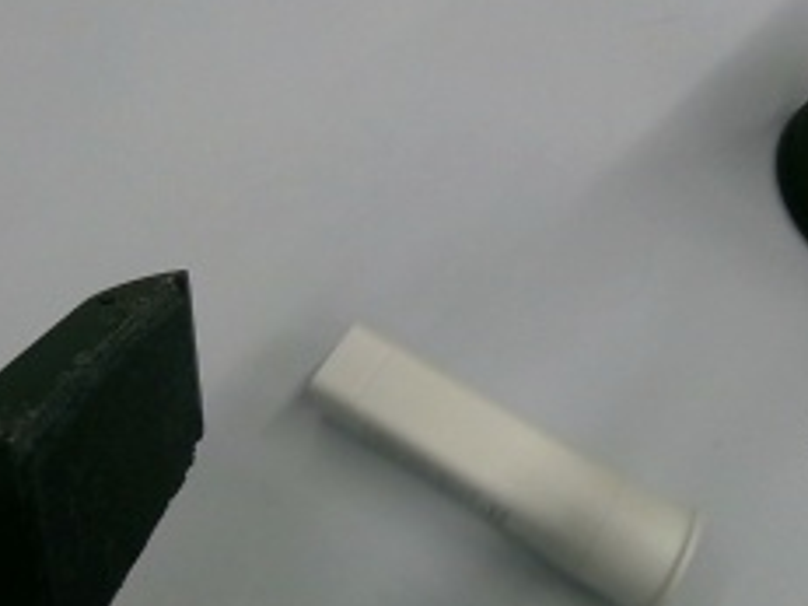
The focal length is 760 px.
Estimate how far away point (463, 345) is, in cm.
20.1
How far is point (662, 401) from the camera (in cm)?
19.6
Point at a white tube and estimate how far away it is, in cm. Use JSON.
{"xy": [508, 474], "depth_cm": 16.3}
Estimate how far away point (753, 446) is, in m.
0.19
